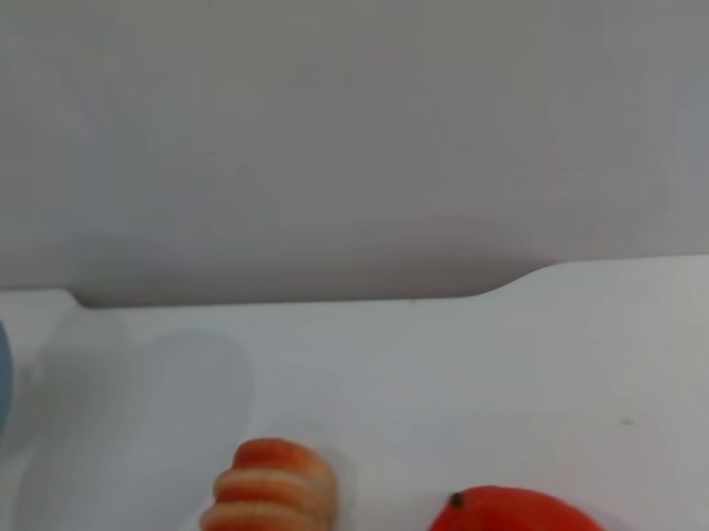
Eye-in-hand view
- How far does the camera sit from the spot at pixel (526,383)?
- About 39.4 cm.
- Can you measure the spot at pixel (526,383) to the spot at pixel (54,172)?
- Roughly 32.7 cm.
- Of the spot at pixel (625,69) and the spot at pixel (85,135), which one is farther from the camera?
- I'd go with the spot at pixel (85,135).
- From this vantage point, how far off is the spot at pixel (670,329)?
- Estimated at 39.4 cm.
